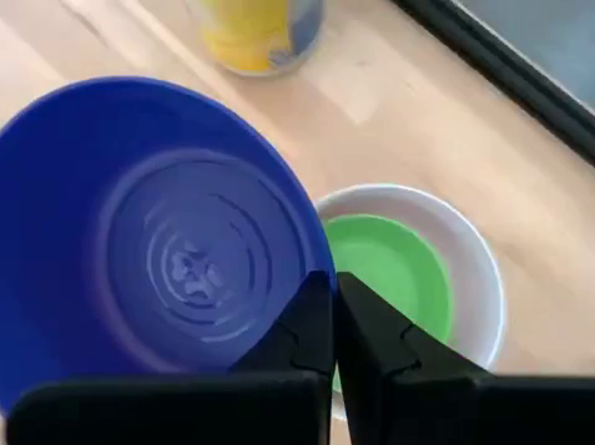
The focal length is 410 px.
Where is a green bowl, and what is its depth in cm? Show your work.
Pixel: (388, 274)
Opposite edges: (332, 220), (452, 303)
Size in the image = √((452 - 332)² + (303 - 220)²) = 146 px
Real size ≈ 10.5 cm
Depth = focal length · real size / size in the image = 410 · 10.5 / 146 = 29.5 cm
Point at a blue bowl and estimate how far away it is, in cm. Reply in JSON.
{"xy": [137, 237], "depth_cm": 15.3}
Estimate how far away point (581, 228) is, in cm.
32.0
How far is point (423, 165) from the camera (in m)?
0.331
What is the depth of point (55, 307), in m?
0.144
